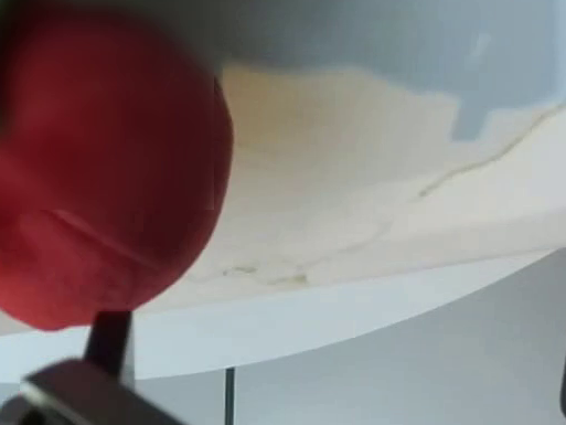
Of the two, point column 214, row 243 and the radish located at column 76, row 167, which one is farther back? Farther: point column 214, row 243
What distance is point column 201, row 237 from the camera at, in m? Roughly 0.181 m.
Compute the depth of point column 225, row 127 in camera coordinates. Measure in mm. About 187 mm from the camera.
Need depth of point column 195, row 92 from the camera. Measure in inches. I'd estimate 7.0 in.
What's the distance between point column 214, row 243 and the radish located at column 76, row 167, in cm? Approximately 11.7 cm.
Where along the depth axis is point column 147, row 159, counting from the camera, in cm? About 16.7 cm from the camera.
